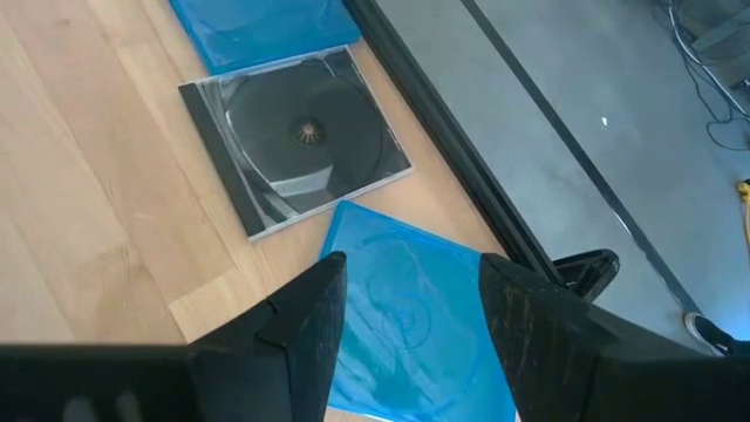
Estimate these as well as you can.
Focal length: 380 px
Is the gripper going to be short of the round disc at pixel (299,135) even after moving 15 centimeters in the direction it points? yes
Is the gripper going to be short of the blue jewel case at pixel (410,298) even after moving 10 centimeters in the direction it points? yes
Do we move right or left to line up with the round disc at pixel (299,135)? left
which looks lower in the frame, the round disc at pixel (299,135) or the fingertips the fingertips
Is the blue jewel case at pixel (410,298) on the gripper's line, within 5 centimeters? no
